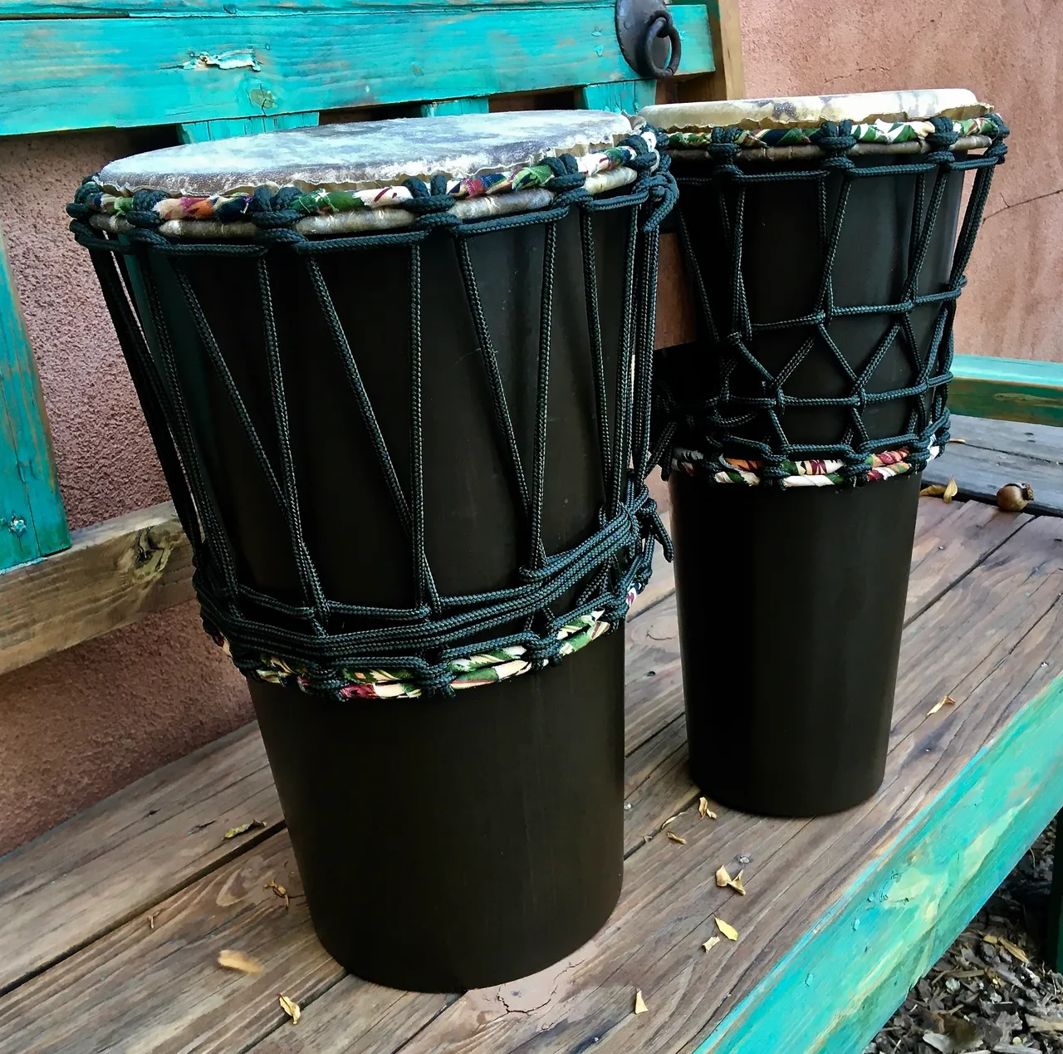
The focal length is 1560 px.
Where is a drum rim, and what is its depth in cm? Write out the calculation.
Location: (378, 199)
Edge pixels: (93, 224), (658, 165)
Size in the image = sqrt((658 - 93)^2 + (224 - 165)^2) = 568 px
Physical size: about 23.5 cm
Depth = focal length * physical size / size in the image = 1560 * 23.5 / 568 = 64.5 cm
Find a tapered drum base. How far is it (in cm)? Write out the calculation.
Location: (458, 819)
Edge pixels: (298, 857), (623, 781)
Size in the image = sqrt((623 - 298)^2 + (857 - 781)^2) = 334 px
Physical size: about 16.9 cm
Depth = focal length * physical size / size in the image = 1560 * 16.9 / 334 = 78.9 cm
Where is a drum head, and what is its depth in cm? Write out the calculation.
Location: (368, 152)
Edge pixels: (95, 178), (640, 122)
Size in the image = sqrt((640 - 95)^2 + (178 - 122)^2) = 548 px
Physical size: about 23.7 cm
Depth = focal length * physical size / size in the image = 1560 * 23.7 / 548 = 67.5 cm
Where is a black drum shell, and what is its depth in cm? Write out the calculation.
Location: (475, 762)
Edge pixels: (369, 251), (481, 985)
Size in the image = sqrt((481 - 369)^2 + (985 - 251)^2) = 742 px
Physical size: about 35.2 cm
Depth = focal length * physical size / size in the image = 1560 * 35.2 / 742 = 74.0 cm
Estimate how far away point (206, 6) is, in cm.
91.1
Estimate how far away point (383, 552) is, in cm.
70.8
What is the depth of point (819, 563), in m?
0.858
